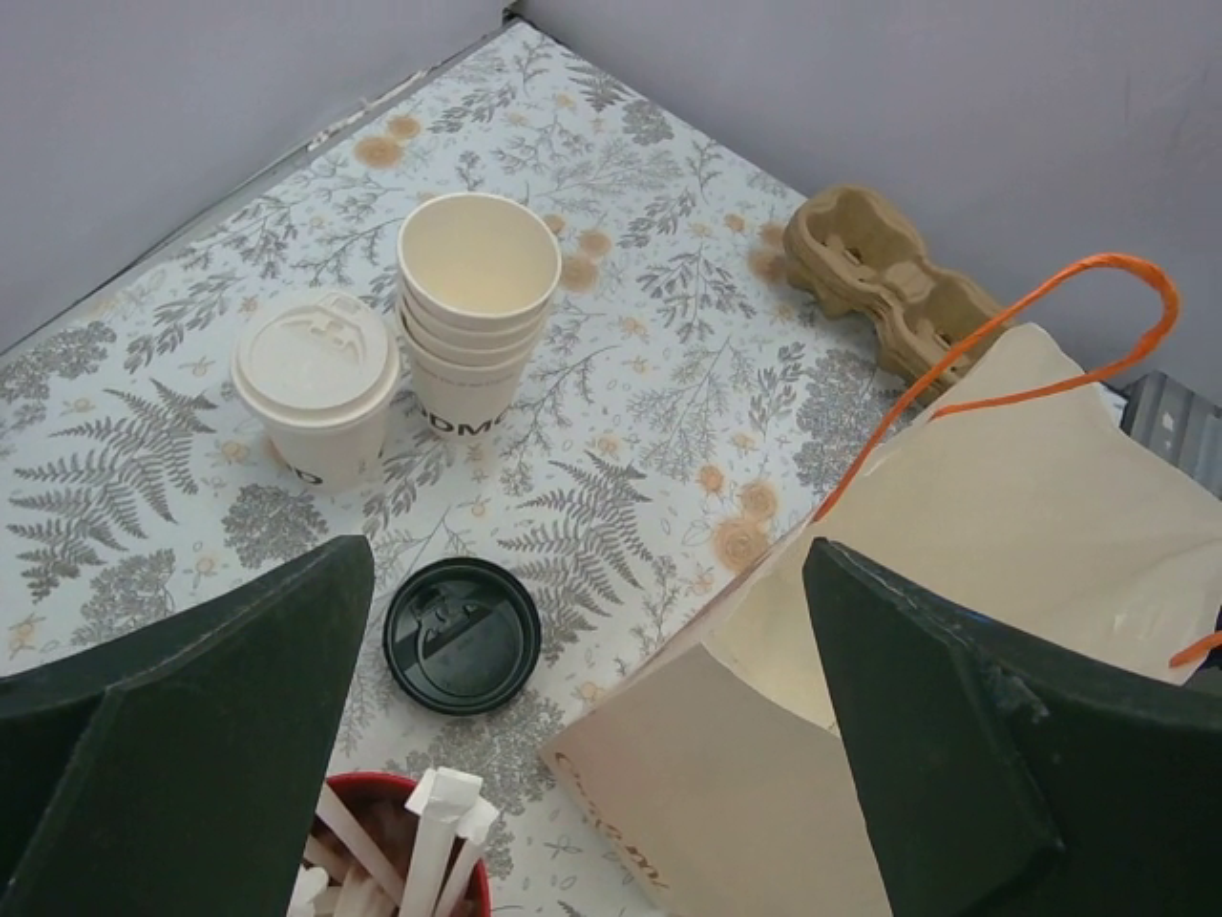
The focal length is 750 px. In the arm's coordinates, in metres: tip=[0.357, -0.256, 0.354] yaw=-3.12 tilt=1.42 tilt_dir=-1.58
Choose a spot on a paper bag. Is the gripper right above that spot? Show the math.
Paper bag: pixel (1024, 511)
Going straight down, the gripper lands at: (472, 788)
Error right in the image ≈ 0.196 m
Error up in the image ≈ 0.079 m
Image right, in the arm's axes = (cos(yaw), sin(yaw)) = (cos(-3.12), sin(-3.12)) = (-1.000, -0.022)
Image up, in the arm's axes = (-sin(yaw), cos(yaw)) = (0.022, -1.000)
Move = error right × image right + error up × image up = 0.196 × (-1.000, -0.022) + 0.079 × (0.022, -1.000) = (-0.194, -0.083) m
New position = tip + move = (0.357, -0.256) + (-0.194, -0.083) = (0.163, -0.339) m
Distance to move = √((-0.194)² + (-0.083)²) = 0.211 m
Lined up (within 0.02 m)? 0.211 ≥ 0.02, so no
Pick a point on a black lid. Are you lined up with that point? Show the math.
Black lid: pixel (464, 631)
Going straight down, the gripper lands at: (472, 788)
Error right in the image ≈ -0.013 m
Error up in the image ≈ 0.084 m
Image right, in the arm's axes = (cos(yaw), sin(yaw)) = (cos(-3.12), sin(-3.12)) = (-1.000, -0.022)
Image up, in the arm's axes = (-sin(yaw), cos(yaw)) = (0.022, -1.000)
Move = error right × image right + error up × image up = -0.013 × (-1.000, -0.022) + 0.084 × (0.022, -1.000) = (0.015, -0.084) m
New position = tip + move = (0.357, -0.256) + (0.015, -0.084) = (0.372, -0.340) m
Distance to move = √(0.015² + (-0.084)²) = 0.085 m
Lined up (within 0.02 m)? 0.085 ≥ 0.02, so no
